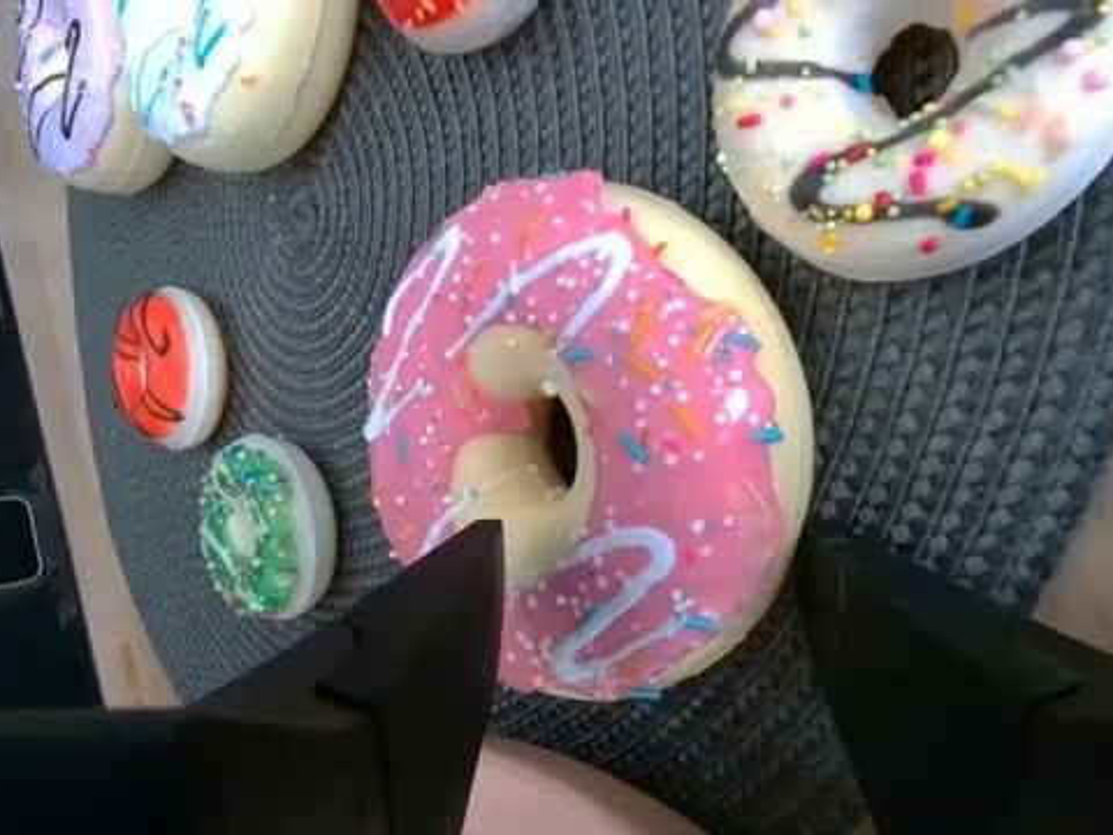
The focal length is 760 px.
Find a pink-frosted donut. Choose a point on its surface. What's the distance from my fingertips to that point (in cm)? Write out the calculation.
Where the fingertips would meet: at (666, 551), depth ≈ 10.9 cm
Pink-frosted donut: at (571, 300), depth ≈ 10.2 cm
Forward = object depth - fingertip depth = 10.2 - 10.9 = -0.7 cm
Right of the fingertips ≈ -1.3 cm
Down from the fingertips ≈ -3.5 cm
Total distance = √(forward² + right² + down²) = √((-0.7)² + (-1.3)² + (-3.5)²) = 3.8 cm
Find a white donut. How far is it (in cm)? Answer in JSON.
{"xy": [891, 195], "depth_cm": 8.5}
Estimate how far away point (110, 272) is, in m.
0.29
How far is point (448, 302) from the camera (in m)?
0.12
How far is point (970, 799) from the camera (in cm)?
6.7
